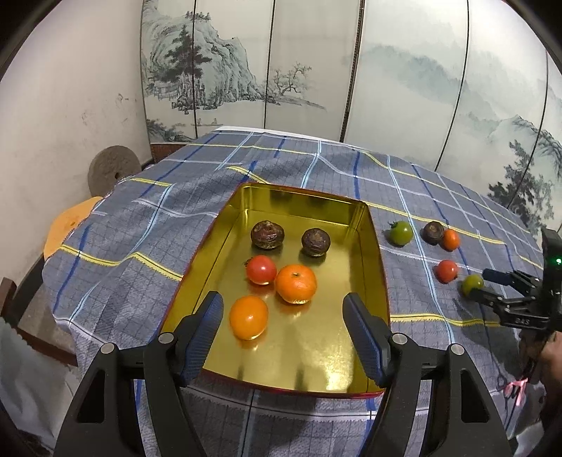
<question>To move the view from the green tomato @ x=400, y=230 over to the orange @ x=295, y=281, should the frame pan left or right? Return JSON.</question>
<answer>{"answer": "left"}</answer>
<question>From the camera's view, to catch the small red tomato @ x=260, y=269 before it topples sideways into the green tomato @ x=400, y=230, put the support on its left or right side? Return JSON.</question>
<answer>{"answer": "right"}</answer>
